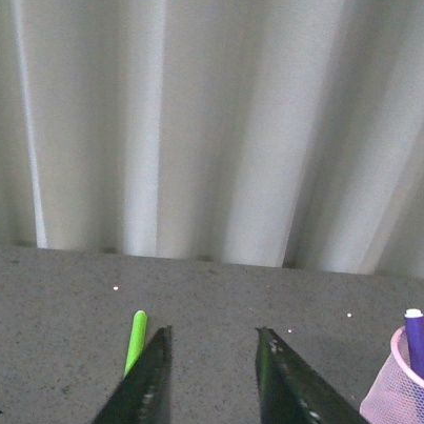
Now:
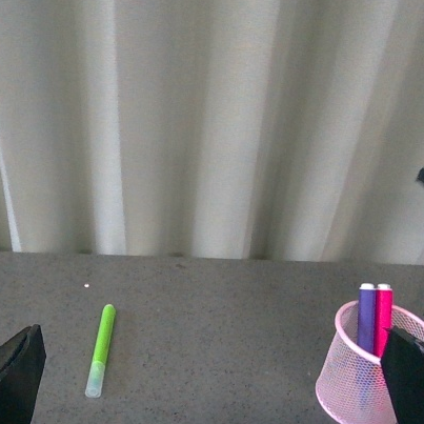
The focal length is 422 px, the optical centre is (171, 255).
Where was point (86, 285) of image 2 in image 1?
[115, 288]
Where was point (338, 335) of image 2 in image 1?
[394, 361]
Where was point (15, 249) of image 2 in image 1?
[40, 245]
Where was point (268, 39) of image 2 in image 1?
[327, 37]
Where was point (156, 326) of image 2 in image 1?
[189, 336]
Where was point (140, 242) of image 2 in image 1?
[170, 244]
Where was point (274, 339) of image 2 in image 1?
[313, 356]
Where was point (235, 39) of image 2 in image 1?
[291, 36]
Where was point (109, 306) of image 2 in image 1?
[141, 312]
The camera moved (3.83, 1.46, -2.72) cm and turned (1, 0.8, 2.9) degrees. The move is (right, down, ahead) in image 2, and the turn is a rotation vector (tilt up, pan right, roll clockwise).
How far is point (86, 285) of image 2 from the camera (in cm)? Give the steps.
Same point in image 1: (115, 288)
Lens distortion: small
Corrected for the turn = (115, 288) rotated by (-1, -0.8, -2.9) degrees = (111, 298)
Parallax in x = 111 - 86 = 25 px
Pixels from centre = 111 - 171 = -60 px
Depth = (focal length * move right - pixels from centre * move ahead) / parallax = (422 * 3.83 - (-60) * (-2.72)) / 25 = (1616.26 - 163.2) / 25 = 1453.06 / 25 = 58.1 cm
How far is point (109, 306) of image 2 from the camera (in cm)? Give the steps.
Same point in image 1: (141, 312)
Lens distortion: small
Corrected for the turn = (141, 312) rotated by (-1, -0.8, -2.9) degrees = (138, 321)
Parallax in x = 138 - 109 = 29 px
Pixels from centre = 138 - 171 = -33 px
Depth = (focal length * move right - pixels from centre * move ahead) / parallax = (422 * 3.83 - (-33) * (-2.72)) / 29 = (1616.26 - 89.76) / 29 = 1526.5 / 29 = 52.6 cm
